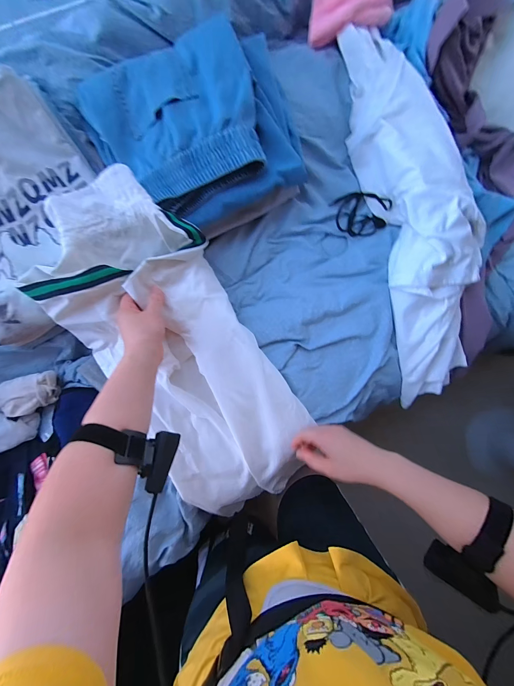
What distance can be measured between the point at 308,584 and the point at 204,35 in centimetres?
80.2

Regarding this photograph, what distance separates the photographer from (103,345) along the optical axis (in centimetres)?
44.2

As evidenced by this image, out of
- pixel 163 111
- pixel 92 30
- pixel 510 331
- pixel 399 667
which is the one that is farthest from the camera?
pixel 510 331

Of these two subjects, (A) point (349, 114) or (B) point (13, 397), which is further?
(A) point (349, 114)

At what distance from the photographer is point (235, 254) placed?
1.638ft

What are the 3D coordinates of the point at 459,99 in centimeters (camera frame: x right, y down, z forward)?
(34.1, -41.0, 45.9)

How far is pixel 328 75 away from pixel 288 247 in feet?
0.941

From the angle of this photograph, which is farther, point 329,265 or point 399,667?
point 329,265

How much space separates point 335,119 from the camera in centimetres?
48.1

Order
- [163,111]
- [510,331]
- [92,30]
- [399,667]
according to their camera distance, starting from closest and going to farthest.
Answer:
[399,667]
[163,111]
[92,30]
[510,331]

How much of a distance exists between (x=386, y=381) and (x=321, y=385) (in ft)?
0.446

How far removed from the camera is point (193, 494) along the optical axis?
1.521 ft

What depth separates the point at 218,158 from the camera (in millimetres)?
386

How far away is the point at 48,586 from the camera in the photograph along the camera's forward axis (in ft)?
0.686

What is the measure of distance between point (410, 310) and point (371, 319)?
67 millimetres

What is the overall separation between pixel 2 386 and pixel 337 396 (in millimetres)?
572

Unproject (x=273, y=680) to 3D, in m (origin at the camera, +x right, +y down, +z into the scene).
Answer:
(0.013, 0.267, 0.216)

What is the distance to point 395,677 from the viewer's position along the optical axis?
203 millimetres

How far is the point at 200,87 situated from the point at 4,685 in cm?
61.2

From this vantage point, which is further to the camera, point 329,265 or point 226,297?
point 329,265

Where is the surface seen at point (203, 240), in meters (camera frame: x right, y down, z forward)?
(-0.082, -0.157, 0.417)

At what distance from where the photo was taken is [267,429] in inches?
18.32

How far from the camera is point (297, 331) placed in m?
0.489
